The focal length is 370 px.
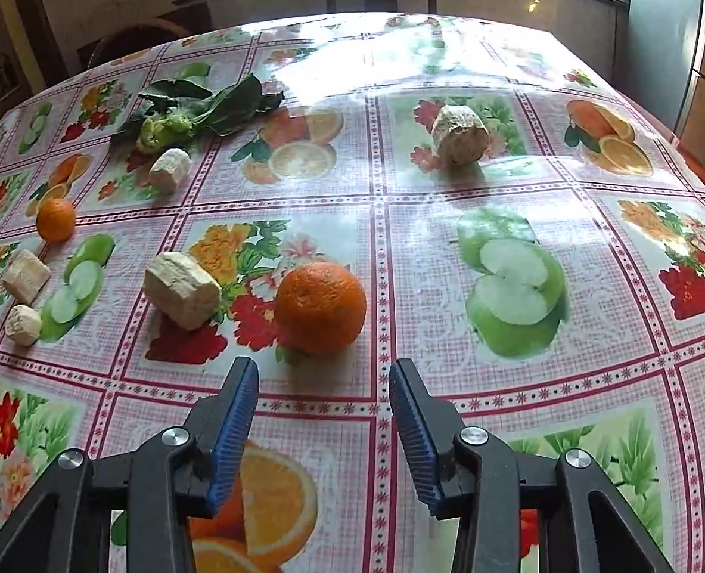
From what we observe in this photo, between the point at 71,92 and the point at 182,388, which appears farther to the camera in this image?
the point at 71,92

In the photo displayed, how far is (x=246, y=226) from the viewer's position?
200 mm

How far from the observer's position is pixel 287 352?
150mm

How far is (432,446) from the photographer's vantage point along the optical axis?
0.258ft

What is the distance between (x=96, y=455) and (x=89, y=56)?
2035 millimetres

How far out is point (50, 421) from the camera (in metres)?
0.13

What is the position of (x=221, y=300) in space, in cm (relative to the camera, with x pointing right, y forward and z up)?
(-6.1, 16.4, -0.7)

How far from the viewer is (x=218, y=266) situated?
18.3 cm

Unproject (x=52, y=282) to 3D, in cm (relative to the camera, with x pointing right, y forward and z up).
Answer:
(-19.9, 18.5, 0.0)

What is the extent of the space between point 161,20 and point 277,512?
1.79m

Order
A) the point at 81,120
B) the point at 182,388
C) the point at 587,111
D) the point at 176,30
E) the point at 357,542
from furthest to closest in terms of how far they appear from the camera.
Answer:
1. the point at 176,30
2. the point at 81,120
3. the point at 587,111
4. the point at 182,388
5. the point at 357,542

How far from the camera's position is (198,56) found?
1.077 ft

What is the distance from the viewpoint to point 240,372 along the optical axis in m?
0.10

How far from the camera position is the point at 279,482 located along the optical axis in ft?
0.38

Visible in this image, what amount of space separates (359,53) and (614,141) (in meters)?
0.24

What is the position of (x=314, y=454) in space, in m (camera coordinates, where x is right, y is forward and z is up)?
(-0.013, 0.123, -0.061)

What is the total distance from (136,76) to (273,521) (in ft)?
1.49

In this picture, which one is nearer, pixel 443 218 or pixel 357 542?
pixel 357 542

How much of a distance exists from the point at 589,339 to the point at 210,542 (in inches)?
6.54

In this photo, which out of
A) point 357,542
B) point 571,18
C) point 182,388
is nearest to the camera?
point 357,542

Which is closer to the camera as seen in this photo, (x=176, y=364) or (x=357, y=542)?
(x=357, y=542)

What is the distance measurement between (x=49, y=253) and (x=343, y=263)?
0.724 feet

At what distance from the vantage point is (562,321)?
0.14 meters
